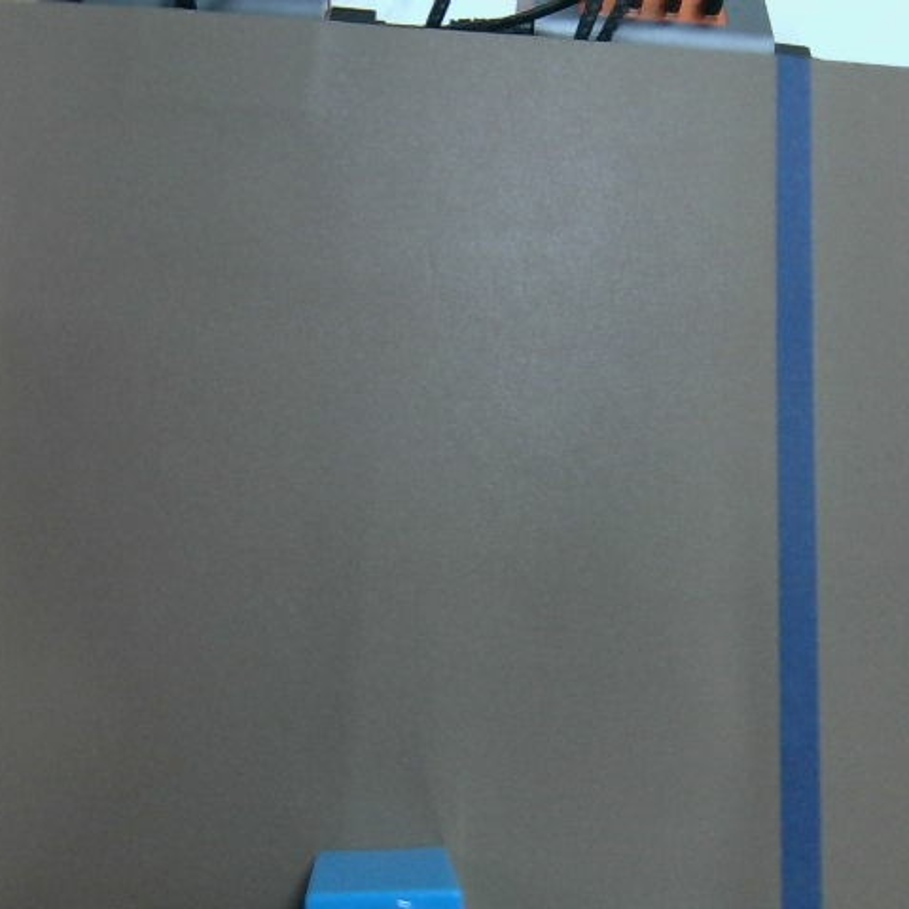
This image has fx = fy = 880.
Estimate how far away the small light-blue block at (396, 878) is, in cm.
18.7
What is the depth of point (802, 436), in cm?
23.3
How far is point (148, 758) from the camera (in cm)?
21.2
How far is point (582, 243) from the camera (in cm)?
24.4
